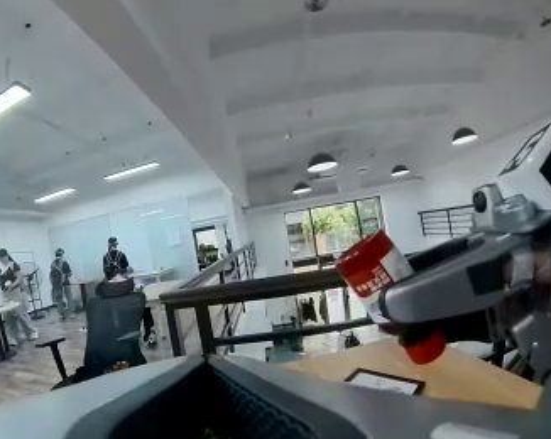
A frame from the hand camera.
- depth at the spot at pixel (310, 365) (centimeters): 79.9
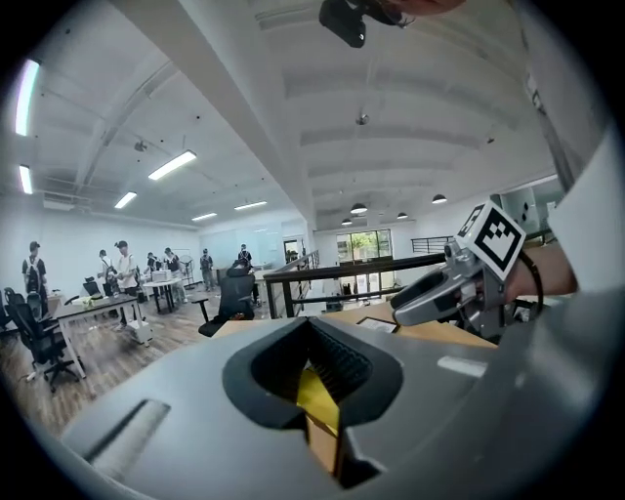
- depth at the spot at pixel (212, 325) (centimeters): 138.4
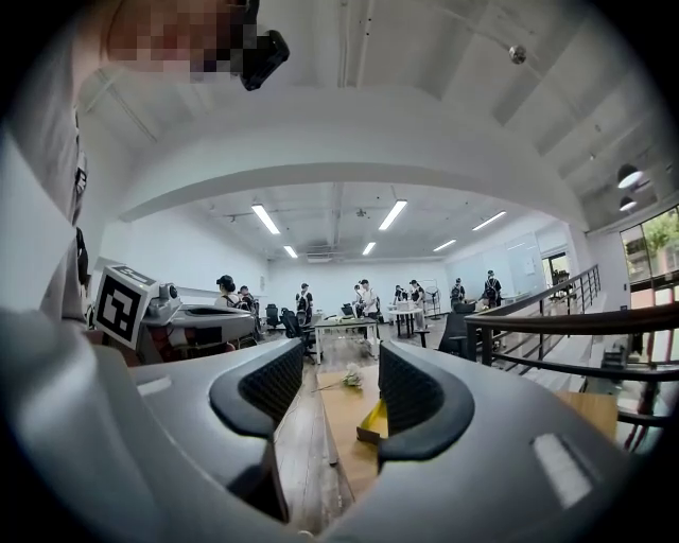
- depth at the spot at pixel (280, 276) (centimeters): 589.4
